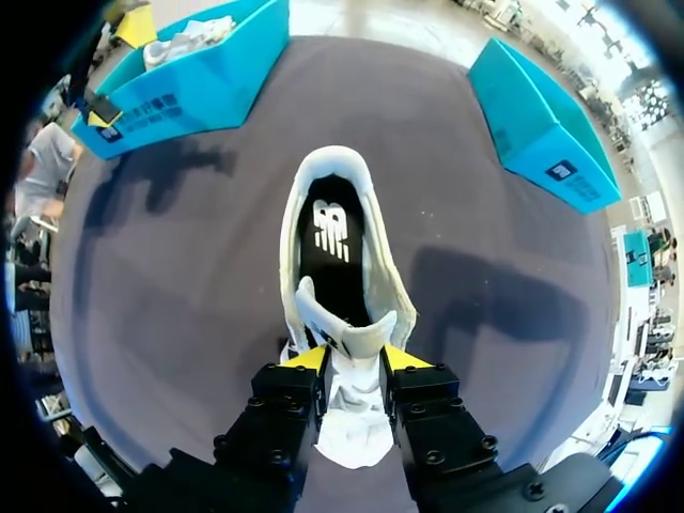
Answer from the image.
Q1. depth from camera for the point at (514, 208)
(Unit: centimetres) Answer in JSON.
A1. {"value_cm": 28.7}

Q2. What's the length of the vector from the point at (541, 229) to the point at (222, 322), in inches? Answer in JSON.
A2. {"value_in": 19.3}

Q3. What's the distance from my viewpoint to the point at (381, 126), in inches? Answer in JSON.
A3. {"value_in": 10.6}

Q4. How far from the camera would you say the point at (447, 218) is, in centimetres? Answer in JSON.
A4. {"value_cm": 26.1}

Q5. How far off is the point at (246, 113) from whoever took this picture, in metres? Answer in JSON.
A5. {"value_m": 0.235}

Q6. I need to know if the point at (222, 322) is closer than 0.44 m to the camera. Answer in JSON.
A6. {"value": true}

